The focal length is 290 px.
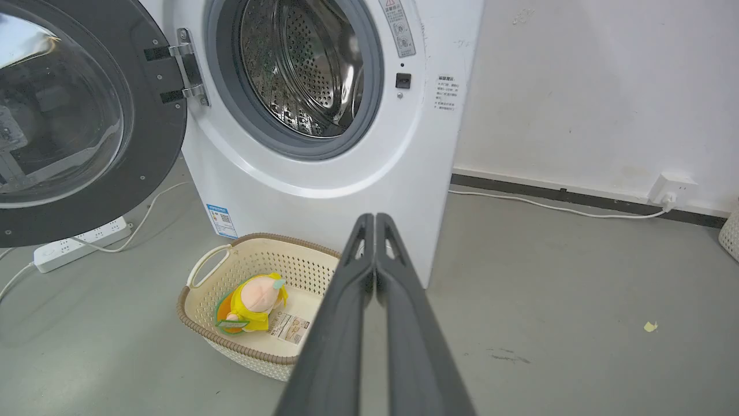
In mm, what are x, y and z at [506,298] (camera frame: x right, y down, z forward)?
(334, 228, 684)

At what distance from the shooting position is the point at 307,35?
739 mm

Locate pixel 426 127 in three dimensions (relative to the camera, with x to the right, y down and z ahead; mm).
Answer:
(91, -121, 443)

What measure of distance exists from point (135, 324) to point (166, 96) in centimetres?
51.1

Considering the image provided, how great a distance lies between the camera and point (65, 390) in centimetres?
50.4

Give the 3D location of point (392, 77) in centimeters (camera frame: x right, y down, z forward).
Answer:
(3.7, -19.7, 43.7)

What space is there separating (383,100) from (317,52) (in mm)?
451

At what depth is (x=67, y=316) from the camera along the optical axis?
634 millimetres

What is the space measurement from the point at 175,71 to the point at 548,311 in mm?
928

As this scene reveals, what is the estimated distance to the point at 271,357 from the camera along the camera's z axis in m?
0.426

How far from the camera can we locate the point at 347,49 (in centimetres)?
78.5

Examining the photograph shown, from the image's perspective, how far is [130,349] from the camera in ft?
1.887

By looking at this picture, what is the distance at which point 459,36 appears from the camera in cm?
36.3

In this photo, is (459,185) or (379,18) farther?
(459,185)

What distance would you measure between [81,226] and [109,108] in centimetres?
22.7

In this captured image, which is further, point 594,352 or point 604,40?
point 604,40

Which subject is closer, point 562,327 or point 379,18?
point 379,18

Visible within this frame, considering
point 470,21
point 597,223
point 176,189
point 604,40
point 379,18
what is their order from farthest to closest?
point 176,189
point 597,223
point 604,40
point 379,18
point 470,21

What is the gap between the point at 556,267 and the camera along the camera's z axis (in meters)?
0.760

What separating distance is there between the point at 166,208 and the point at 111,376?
58.8 centimetres

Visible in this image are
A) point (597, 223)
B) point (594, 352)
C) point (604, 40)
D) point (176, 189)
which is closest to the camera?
point (594, 352)

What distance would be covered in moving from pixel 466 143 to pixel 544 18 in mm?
397

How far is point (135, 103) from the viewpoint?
1.562ft
